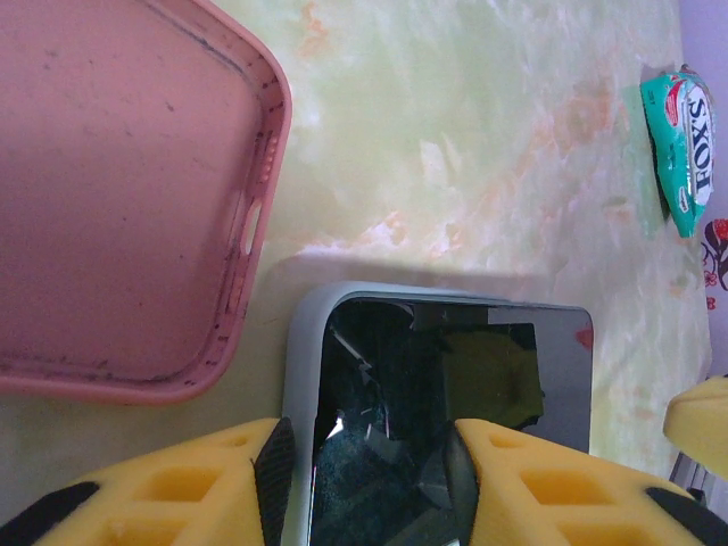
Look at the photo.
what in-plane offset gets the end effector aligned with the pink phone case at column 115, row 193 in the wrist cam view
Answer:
Adjust 4.5 cm to the left and 4.6 cm up.
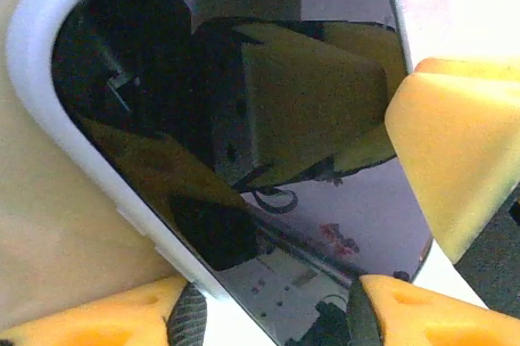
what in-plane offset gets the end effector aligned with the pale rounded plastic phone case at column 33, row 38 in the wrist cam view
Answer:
Adjust 3.1 cm to the left and 5.5 cm up.
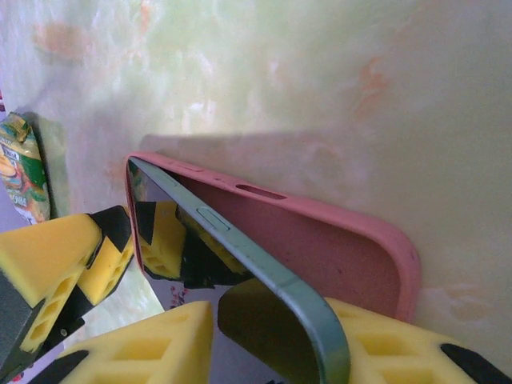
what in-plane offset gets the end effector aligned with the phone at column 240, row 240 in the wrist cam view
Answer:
Adjust 0.7 cm to the left and 2.5 cm up.
